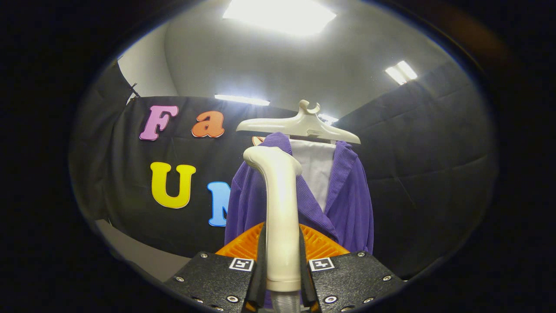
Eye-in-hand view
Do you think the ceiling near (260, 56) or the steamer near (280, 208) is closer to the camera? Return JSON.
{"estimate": "steamer"}
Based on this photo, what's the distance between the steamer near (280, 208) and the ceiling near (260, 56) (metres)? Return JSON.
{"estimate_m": 2.144}
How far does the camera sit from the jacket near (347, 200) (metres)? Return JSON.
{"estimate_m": 0.304}
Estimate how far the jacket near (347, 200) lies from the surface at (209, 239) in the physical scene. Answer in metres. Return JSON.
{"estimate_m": 0.781}
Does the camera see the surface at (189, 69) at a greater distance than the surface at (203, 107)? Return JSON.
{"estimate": true}
